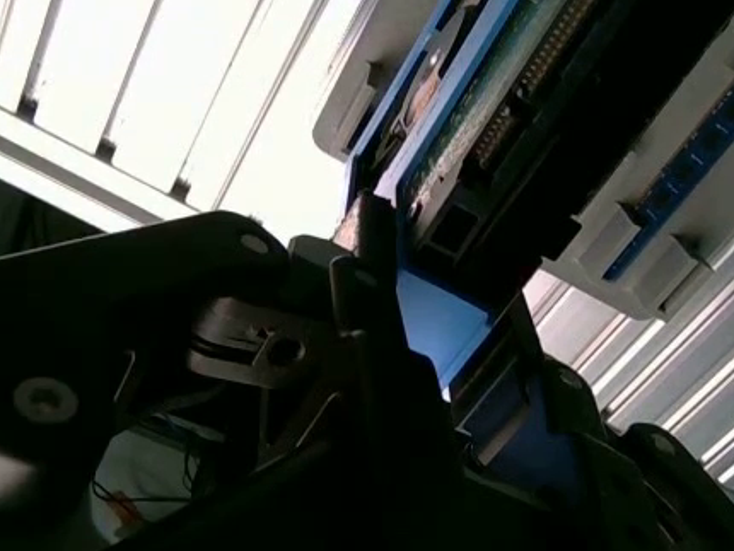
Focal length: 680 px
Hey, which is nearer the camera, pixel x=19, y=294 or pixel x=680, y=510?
Pixel x=19, y=294
